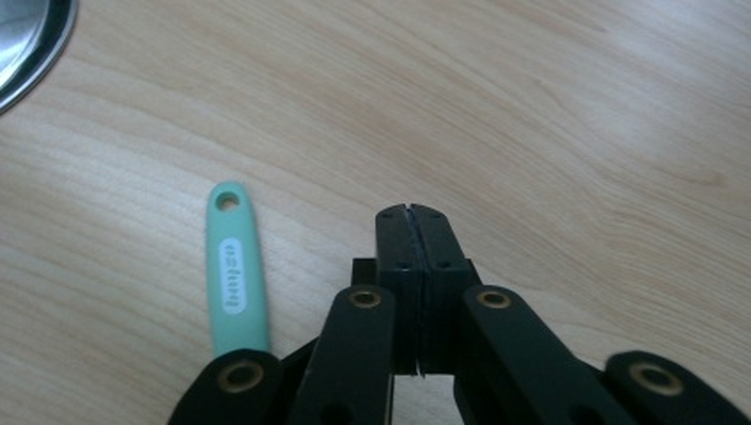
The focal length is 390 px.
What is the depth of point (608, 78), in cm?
19.5
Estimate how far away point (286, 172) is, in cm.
14.9
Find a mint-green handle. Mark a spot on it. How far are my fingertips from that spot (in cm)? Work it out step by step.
Where the fingertips would meet: pixel (405, 234), depth ~ 11.2 cm
Mint-green handle: pixel (236, 273), depth ~ 12.6 cm
Ahead = object depth - fingertip depth = 12.6 - 11.2 = 1.4 cm
Right of the fingertips ~ -5.4 cm
Down from the fingertips ~ 1.4 cm
Straight-line distance = sqrt(ahead**2 + right**2 + down**2) = sqrt(1.4**2 + (-5.4)**2 + 1.4**2) = 5.8 cm
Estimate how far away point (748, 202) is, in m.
0.179
